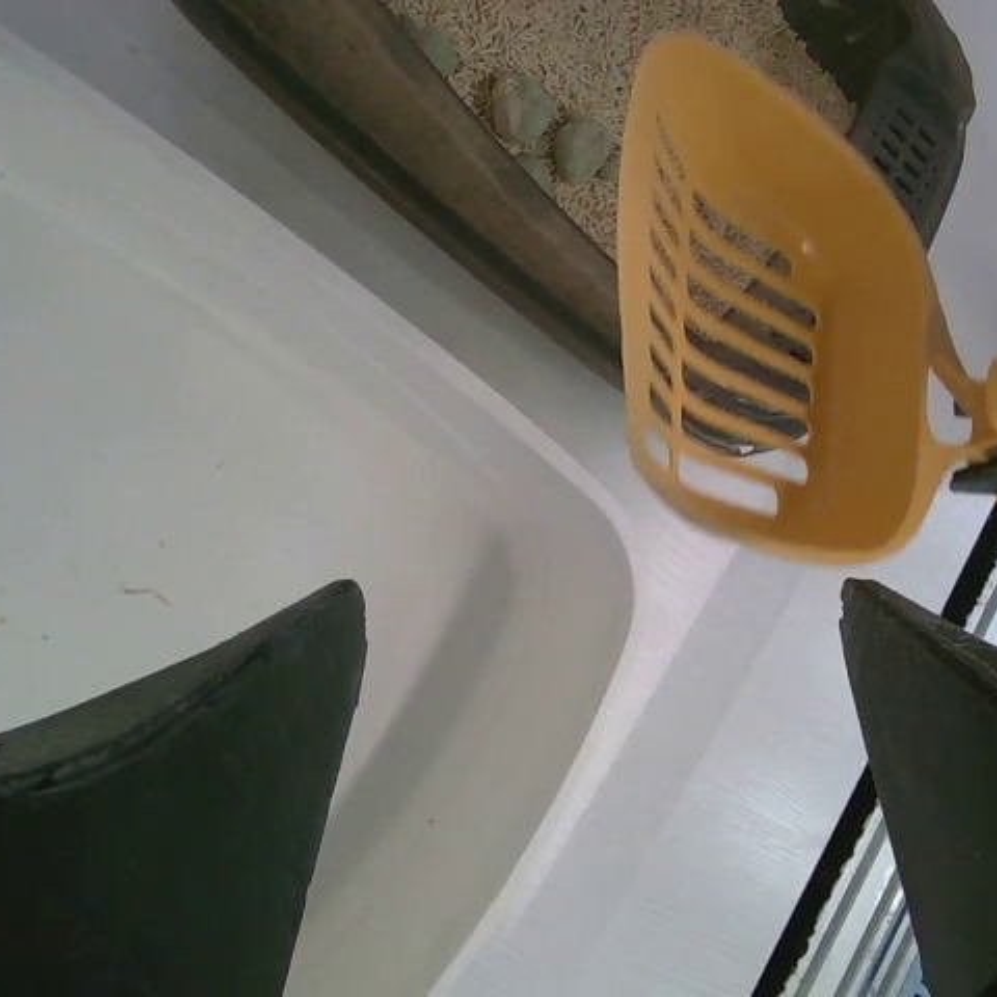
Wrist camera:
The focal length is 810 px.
Is the litter box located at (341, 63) sitting left or right of the fingertips? -> Pretty sure it's left.
How far in front of the tool tip does the litter box sit along the tool axis, ignoring sideways offset (cm)? -> Something like 20.9 centimeters.
Does the yellow slotted scoop sit on the left-hand side of the gripper in this picture? -> no
If the gripper moves 7 centimeters in the direction it points, is it still short of the yellow slotted scoop, or not? -> yes
